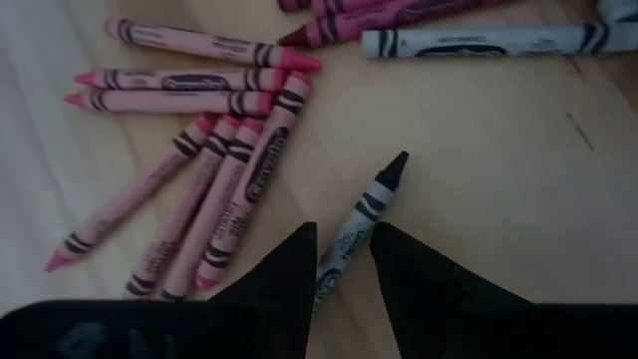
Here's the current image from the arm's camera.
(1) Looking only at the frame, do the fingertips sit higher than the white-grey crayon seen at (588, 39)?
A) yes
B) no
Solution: B)
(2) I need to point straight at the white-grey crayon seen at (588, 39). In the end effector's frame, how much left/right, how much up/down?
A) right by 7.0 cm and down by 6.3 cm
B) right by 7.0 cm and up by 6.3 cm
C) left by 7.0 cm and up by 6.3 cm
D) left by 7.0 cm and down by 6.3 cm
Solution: B)
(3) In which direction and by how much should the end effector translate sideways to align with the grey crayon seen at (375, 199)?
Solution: Right by 0.7 cm.
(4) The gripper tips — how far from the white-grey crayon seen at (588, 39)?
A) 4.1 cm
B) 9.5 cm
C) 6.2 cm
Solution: B)
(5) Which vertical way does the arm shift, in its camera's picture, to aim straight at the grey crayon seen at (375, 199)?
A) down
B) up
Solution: B)
